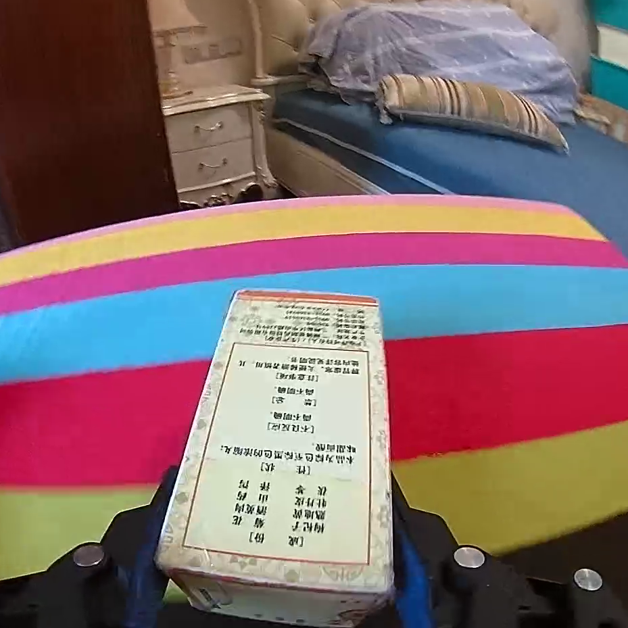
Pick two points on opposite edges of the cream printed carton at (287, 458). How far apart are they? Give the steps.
Physical size ~ 5.0 cm
Edge pixels: (183, 454), (390, 463)
Size in pixels = sqrt((390 - 183)**2 + (463 - 454)**2) = 207 px
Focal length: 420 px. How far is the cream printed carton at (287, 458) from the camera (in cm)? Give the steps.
Depth = focal length * physical size / size in pixels = 420 * 5.0 / 207 = 10.1 cm
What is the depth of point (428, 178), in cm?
84.5
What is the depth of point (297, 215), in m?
0.280
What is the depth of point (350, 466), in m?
0.095
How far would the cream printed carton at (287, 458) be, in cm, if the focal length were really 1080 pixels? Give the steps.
Depth = focal length * physical size / size in pixels = 1080 * 5.0 / 207 = 26.1 cm
